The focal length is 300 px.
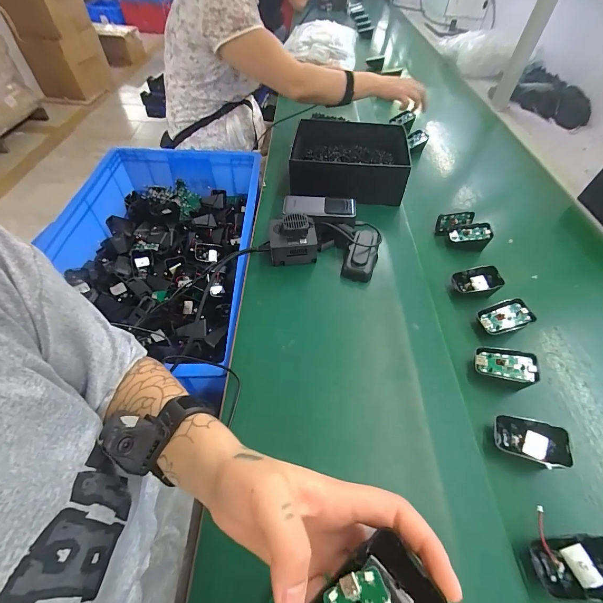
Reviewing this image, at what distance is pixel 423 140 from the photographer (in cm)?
76.1

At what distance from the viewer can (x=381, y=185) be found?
59.8cm

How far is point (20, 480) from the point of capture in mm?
170

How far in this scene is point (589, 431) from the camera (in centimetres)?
36.9

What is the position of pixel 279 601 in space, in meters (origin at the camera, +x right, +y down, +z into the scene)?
(-0.011, 0.145, 0.152)

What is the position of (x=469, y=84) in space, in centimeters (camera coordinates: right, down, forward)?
(74.5, -96.1, 130.4)

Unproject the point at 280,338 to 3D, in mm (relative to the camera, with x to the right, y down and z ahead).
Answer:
(-29, 52, 439)

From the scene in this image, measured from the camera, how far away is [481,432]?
1.223ft

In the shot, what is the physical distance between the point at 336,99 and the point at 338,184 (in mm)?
453

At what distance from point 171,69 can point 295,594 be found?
1082 millimetres

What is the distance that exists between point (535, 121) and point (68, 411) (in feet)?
4.659

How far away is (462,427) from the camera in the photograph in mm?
381

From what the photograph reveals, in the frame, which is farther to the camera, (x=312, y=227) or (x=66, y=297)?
(x=312, y=227)

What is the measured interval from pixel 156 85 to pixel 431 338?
1.502m

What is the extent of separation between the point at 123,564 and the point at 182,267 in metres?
0.501

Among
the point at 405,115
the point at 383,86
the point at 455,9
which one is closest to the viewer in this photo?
the point at 383,86

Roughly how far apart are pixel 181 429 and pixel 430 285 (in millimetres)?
428

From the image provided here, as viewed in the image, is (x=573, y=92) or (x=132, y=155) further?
(x=573, y=92)

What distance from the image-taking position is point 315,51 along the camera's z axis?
3.575ft

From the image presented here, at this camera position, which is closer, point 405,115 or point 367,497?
point 367,497

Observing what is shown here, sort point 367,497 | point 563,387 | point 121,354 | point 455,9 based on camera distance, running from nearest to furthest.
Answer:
point 367,497, point 121,354, point 563,387, point 455,9

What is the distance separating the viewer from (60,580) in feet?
0.622

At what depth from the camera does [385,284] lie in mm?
503
